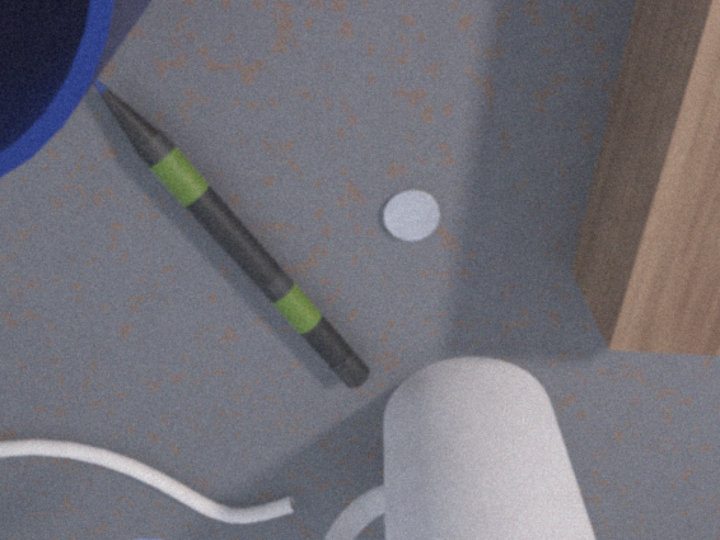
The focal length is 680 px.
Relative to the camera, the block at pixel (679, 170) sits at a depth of 17 cm.
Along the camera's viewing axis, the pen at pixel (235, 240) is 22 cm out.
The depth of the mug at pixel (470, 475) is 21 cm.
